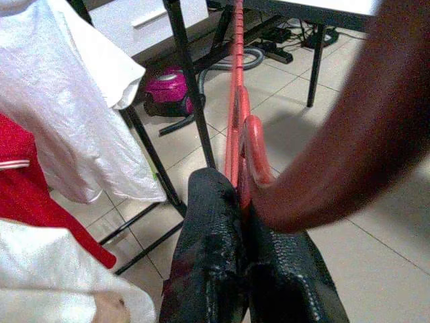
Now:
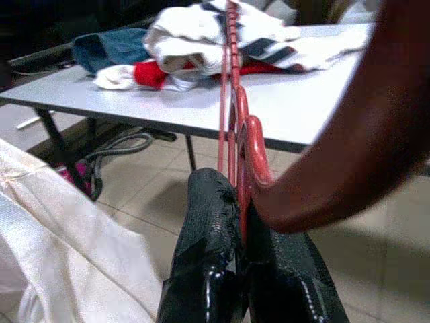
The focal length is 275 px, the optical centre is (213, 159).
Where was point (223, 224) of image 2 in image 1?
on the gripper
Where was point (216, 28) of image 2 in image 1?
out of view
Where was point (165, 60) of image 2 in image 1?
out of view
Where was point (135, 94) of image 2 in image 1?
out of view
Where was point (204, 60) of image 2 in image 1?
out of view
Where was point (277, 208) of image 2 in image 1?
on the gripper
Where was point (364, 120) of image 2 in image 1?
on the gripper
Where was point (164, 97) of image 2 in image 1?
out of view
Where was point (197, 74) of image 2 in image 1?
out of view
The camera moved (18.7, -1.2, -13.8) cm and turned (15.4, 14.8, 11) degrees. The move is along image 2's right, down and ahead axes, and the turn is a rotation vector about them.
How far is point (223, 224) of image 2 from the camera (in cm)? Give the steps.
Match in image 1: it moves with the camera, so can't triangulate
Estimated depth ≈ 6.3 cm
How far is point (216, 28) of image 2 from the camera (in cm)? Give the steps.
Match in image 1: out of view, so can't triangulate
Estimated depth ≈ 47.9 cm
